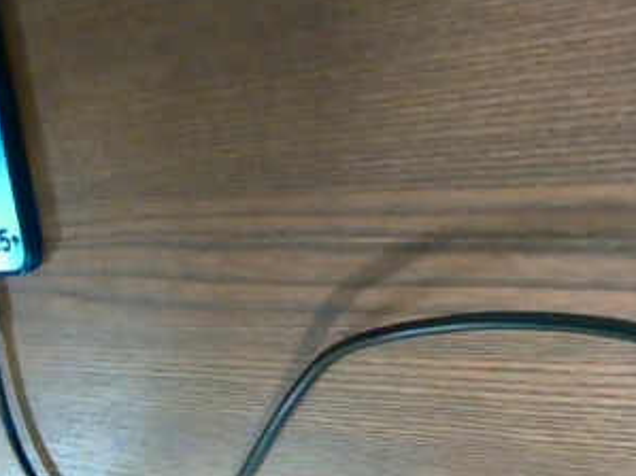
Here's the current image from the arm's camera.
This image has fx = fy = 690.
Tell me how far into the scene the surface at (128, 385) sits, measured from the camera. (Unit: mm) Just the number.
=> 260
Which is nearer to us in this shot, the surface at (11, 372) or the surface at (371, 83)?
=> surface at (371, 83)
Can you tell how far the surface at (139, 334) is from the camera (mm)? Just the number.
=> 253
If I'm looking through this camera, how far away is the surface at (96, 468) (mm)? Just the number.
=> 276
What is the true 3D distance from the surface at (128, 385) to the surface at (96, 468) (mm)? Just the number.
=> 45
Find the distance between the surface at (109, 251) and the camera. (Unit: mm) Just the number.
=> 253
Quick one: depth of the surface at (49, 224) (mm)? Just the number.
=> 263
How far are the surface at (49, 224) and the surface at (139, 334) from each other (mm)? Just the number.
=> 56
